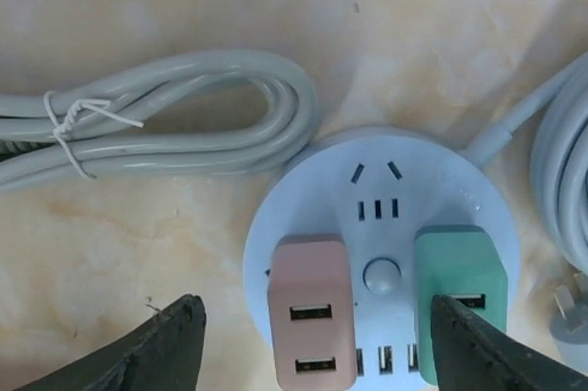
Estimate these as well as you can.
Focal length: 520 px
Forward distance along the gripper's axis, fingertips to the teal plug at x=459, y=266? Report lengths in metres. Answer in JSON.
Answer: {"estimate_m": 0.010}
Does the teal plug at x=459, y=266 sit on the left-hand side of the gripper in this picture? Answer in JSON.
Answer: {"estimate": false}
